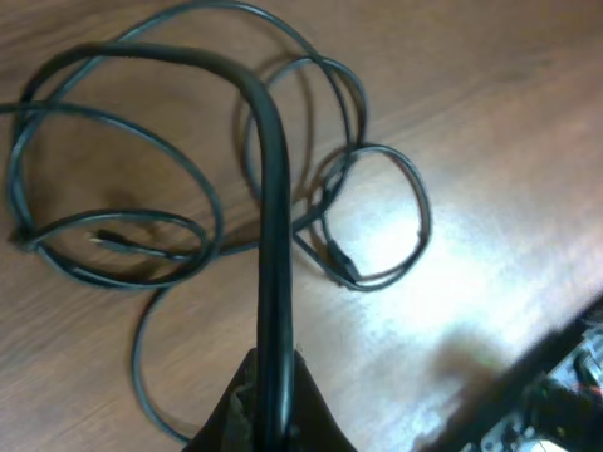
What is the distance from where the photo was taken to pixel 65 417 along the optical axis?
0.282 m

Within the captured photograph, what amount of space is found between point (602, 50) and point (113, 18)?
1.817ft

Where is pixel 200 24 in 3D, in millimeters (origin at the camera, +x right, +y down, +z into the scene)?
(-75, -149, 298)

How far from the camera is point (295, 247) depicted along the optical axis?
351 millimetres

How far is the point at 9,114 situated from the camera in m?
0.250

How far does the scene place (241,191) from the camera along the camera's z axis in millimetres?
325

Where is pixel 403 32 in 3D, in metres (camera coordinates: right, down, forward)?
(0.094, -0.178, 0.378)

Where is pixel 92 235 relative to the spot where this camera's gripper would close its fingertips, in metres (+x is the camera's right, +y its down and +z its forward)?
(-0.141, -0.027, 0.183)

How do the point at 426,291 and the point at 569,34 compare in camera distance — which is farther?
the point at 569,34

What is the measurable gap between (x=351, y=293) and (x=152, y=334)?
0.582ft

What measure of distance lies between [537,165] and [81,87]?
47.0 cm

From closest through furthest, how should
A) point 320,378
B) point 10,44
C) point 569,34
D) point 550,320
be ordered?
point 10,44, point 320,378, point 569,34, point 550,320

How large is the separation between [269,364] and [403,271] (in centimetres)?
35.2

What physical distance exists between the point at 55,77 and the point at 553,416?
56.3 cm

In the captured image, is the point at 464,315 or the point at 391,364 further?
the point at 464,315

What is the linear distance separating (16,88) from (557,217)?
0.558 meters

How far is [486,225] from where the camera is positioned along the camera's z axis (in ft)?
1.481

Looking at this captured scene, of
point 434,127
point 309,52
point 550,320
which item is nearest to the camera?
point 309,52

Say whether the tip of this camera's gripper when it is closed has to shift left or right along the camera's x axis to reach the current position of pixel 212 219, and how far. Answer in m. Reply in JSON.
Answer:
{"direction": "left", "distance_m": 0.064}

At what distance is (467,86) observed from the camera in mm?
420

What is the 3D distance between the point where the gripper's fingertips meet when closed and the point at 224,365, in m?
0.257

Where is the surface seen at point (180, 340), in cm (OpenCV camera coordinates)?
(-9.5, 9.0, 31.4)

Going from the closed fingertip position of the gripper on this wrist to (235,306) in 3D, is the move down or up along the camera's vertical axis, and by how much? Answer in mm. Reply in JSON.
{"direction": "down", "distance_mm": 32}

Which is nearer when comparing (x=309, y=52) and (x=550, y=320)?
(x=309, y=52)

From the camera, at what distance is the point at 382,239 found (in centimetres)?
39.1

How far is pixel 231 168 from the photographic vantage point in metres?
0.319

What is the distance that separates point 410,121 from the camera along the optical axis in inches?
15.41
